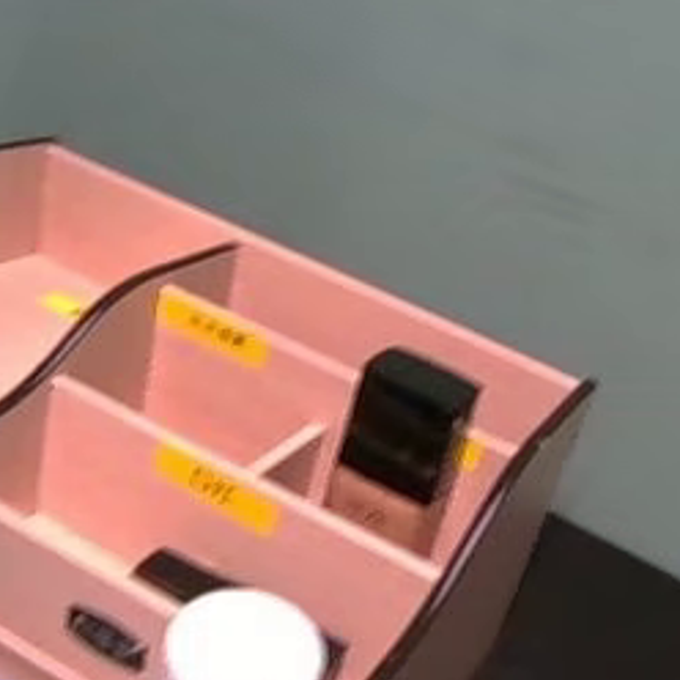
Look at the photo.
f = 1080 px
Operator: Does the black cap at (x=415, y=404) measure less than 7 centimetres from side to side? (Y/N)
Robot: Y
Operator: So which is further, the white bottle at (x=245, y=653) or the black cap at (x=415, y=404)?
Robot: The black cap
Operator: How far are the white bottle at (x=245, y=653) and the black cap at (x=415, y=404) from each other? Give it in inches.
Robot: 5.6 inches
